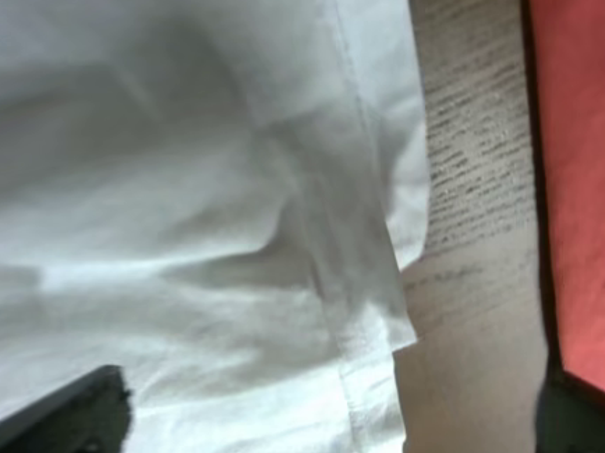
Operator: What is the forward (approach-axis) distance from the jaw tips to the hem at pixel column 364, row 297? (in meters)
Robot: around 0.049 meters
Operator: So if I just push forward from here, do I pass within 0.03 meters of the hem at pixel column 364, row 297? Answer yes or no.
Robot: yes
